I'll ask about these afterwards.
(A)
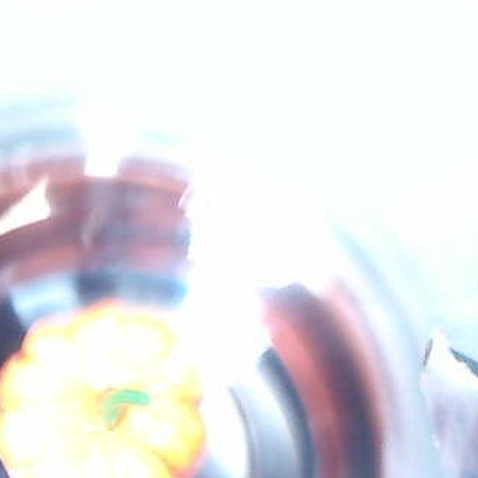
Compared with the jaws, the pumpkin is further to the left in the image.
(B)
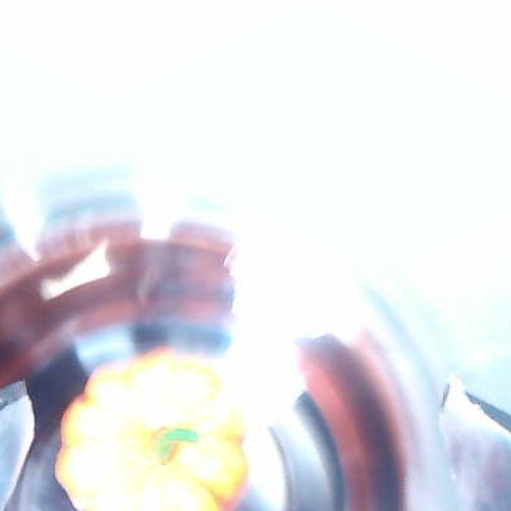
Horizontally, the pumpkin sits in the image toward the left.
